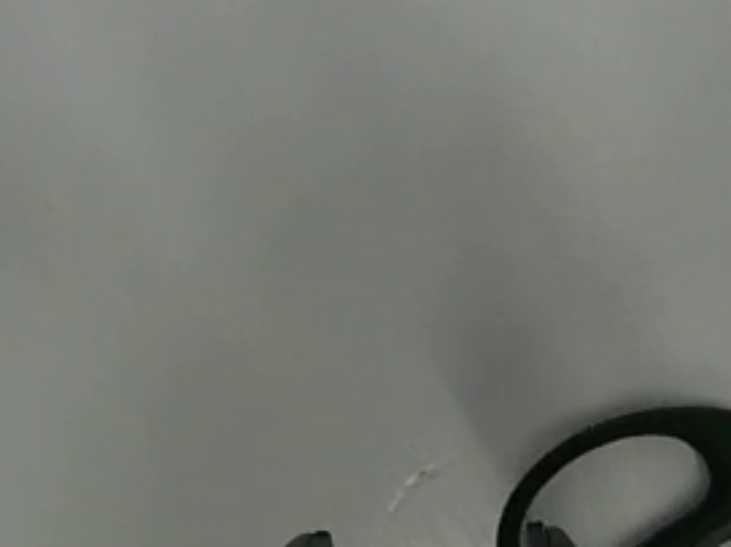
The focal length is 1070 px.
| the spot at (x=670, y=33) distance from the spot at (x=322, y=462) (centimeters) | 9.4 |
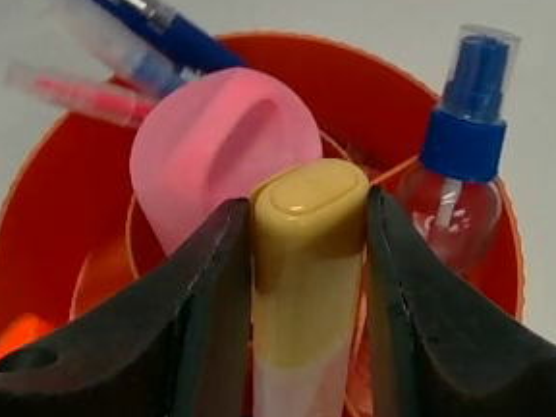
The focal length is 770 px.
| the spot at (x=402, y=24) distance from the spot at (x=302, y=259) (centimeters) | 24.8 |
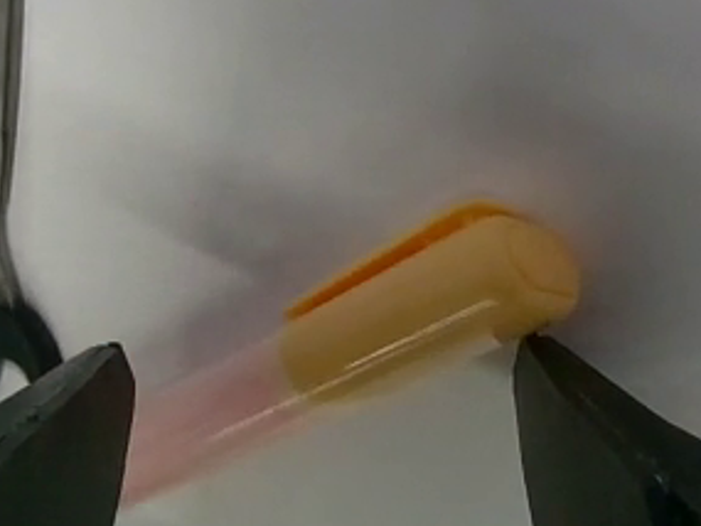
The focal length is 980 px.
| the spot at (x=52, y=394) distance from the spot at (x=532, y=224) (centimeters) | 6.9 |
